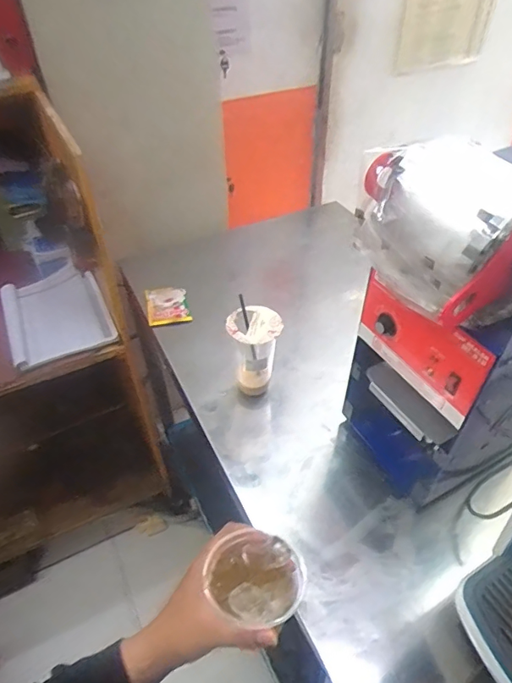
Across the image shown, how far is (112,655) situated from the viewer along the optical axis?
42.9 cm

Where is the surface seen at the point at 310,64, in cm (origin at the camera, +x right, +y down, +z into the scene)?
(17.5, -89.2, 154.0)

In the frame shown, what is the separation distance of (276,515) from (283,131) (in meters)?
1.153

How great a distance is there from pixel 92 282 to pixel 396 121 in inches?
52.05

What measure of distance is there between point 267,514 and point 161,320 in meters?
0.472

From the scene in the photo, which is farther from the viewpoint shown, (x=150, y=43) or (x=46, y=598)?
(x=46, y=598)

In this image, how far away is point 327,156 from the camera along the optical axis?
1.709 metres

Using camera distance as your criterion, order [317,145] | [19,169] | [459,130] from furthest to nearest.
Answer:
[459,130] → [317,145] → [19,169]

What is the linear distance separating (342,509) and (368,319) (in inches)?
11.48

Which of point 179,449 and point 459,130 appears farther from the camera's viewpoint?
point 459,130

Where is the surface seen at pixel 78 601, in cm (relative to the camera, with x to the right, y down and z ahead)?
(-53.5, 78.3, 142.8)

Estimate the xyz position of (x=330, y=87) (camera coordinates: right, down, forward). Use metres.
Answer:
(0.243, -0.827, 1.556)

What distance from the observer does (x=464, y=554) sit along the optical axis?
0.666m

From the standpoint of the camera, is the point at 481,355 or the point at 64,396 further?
the point at 64,396

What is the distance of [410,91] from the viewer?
1.702 m

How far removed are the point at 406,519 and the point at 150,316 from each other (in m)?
0.608

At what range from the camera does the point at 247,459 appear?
2.561 feet

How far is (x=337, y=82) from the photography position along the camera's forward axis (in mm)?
1554

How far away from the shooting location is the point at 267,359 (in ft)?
2.627

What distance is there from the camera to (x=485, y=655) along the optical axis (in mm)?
522

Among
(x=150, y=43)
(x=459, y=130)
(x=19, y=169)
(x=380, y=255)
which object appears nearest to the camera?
(x=380, y=255)

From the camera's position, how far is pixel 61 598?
55.59 inches

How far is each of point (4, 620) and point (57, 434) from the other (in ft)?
1.767
